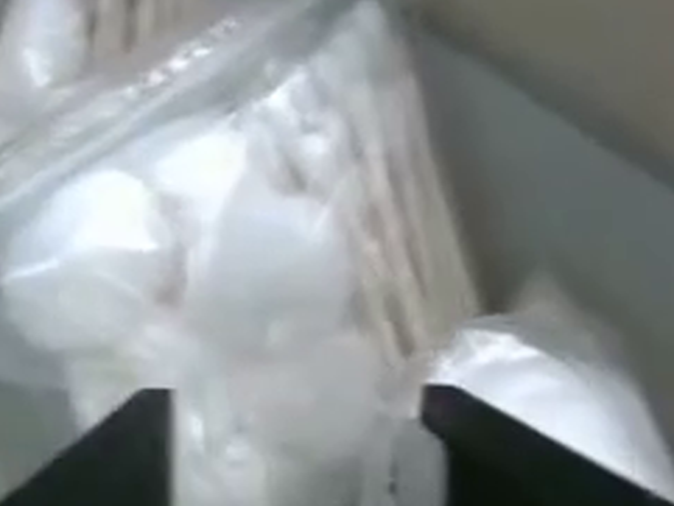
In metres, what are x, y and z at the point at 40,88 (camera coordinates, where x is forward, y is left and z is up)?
(0.157, 0.053, 0.029)

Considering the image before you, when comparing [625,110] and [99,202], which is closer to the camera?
[99,202]

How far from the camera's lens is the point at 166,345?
130mm

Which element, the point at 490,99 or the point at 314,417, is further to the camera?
the point at 490,99

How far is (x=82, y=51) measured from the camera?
15.9 cm

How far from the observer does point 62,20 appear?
0.521 feet

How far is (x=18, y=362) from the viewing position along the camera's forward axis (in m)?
0.14

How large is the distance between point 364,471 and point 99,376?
0.04 m

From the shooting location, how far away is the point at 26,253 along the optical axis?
0.437ft

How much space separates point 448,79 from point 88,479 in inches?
4.91

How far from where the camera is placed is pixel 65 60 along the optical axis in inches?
6.22

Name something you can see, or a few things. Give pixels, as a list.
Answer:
- clear packet [289,457]

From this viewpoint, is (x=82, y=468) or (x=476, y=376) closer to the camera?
(x=82, y=468)

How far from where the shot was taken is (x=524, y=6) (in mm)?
150

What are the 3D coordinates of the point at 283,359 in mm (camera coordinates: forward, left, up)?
(132, 8, -15)

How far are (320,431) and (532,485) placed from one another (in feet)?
0.19

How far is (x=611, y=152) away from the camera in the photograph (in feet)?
0.57

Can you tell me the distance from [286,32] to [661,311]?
0.09m
